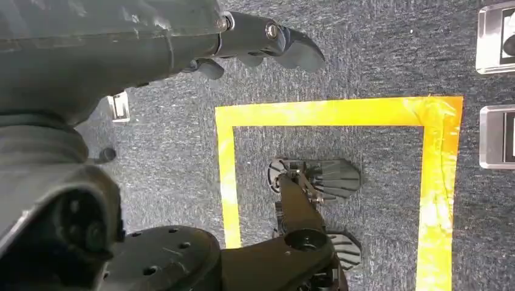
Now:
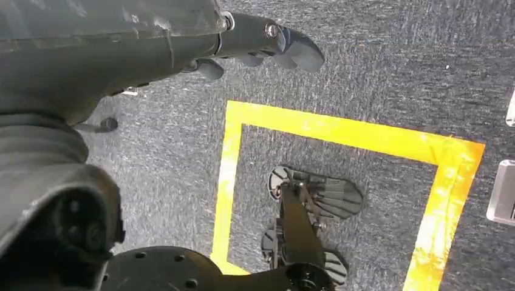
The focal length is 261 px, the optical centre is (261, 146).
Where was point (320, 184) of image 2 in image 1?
[317, 168]
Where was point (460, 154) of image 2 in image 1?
[442, 110]
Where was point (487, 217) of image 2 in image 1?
[481, 166]
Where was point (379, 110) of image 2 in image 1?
[358, 85]
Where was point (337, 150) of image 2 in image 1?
[326, 132]
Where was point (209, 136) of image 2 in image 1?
[204, 146]
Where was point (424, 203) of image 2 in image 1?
[419, 165]
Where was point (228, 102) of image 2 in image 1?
[216, 108]
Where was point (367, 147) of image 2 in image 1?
[354, 122]
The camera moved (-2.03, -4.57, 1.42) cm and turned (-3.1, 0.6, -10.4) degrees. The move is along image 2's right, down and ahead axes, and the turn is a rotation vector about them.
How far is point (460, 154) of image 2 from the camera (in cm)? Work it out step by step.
In image 1: (442, 110)
Lens distortion: small
Corrected for the turn = (442, 110) rotated by (3.1, -0.6, 10.4) degrees = (444, 129)
Disparity in y = 129 - 154 = -25 px
Pixels from centre = 129 - 146 = -17 px
Depth = (focal length * move down - pixels from centre * move ahead) / disparity = (261 * (-4.57) - (-17) * 1.42) / (-25) = (-1192.77 - (-24.14)) / (-25) = -1168.63 / (-25) = 46.7 cm
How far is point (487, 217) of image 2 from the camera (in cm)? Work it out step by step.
In image 1: (481, 166)
Lens distortion: small
Corrected for the turn = (481, 166) rotated by (3.1, -0.6, 10.4) degrees = (469, 190)
Disparity in y = 190 - 217 = -27 px
Pixels from centre = 190 - 146 = 44 px
Depth = (focal length * move down - pixels from centre * move ahead) / disparity = (261 * (-4.57) - 44 * 1.42) / (-27) = (-1192.77 - 62.48) / (-27) = -1255.25 / (-27) = 46.5 cm
